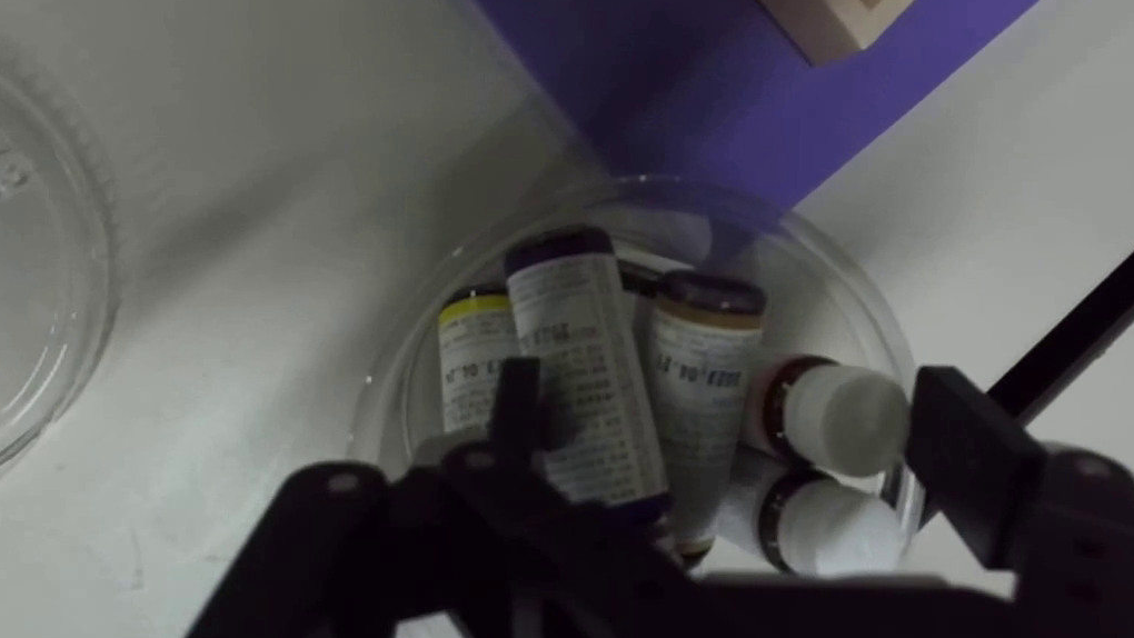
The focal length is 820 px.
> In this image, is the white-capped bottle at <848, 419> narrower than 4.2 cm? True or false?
True.
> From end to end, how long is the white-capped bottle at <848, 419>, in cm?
About 3.3 cm.
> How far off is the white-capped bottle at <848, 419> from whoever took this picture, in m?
About 0.163 m.
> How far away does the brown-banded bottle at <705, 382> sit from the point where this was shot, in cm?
About 16.8 cm.
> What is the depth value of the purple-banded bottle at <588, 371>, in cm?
About 16.2 cm.
